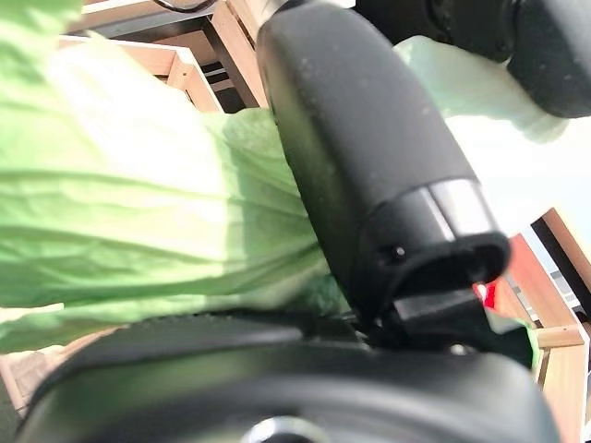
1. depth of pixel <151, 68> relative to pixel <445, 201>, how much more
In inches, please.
About 18.3 inches.
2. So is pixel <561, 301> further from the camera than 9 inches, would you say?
Yes.
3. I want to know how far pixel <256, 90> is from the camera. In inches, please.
About 19.1 inches.
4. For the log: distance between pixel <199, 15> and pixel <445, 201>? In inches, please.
About 24.1 inches.
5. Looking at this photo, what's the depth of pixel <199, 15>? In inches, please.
About 19.9 inches.
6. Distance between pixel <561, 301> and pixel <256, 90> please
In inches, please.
About 27.7 inches.
